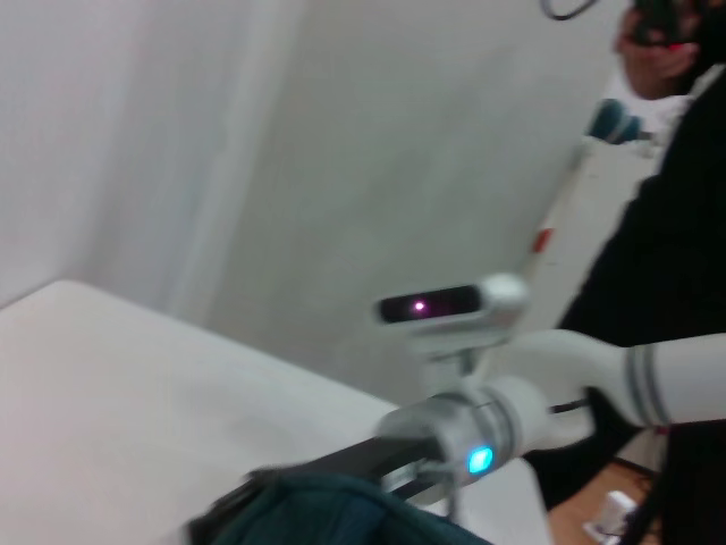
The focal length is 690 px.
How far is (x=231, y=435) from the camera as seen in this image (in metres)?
0.62

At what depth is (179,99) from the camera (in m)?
0.88

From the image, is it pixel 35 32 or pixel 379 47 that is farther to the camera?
pixel 379 47

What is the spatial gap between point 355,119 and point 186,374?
884 mm

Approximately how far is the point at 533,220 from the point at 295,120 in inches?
22.19

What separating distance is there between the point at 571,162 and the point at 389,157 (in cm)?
39.2

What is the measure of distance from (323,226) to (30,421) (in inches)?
40.09

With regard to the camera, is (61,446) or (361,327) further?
(361,327)

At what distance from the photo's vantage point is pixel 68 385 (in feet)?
1.98

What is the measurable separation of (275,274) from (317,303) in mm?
118

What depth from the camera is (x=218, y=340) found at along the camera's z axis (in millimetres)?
783

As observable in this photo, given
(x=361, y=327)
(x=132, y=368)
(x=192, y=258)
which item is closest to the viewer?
(x=132, y=368)

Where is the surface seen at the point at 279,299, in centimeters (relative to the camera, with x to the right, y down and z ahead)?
(-17.3, 5.2, 156.8)

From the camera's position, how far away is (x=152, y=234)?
1.00m

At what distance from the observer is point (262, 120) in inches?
54.36

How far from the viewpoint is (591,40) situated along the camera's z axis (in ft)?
4.66

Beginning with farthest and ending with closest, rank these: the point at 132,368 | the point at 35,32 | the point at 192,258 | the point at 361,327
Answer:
1. the point at 361,327
2. the point at 192,258
3. the point at 132,368
4. the point at 35,32

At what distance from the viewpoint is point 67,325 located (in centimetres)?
69.4

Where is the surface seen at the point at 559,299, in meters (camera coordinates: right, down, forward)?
(0.469, 0.053, 1.595)

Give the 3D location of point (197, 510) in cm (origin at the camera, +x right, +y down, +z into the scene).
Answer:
(-11.7, 17.4, 51.7)

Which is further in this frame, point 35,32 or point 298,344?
point 298,344

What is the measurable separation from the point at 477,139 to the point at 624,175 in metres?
0.34

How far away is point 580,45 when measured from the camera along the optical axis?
4.664 ft
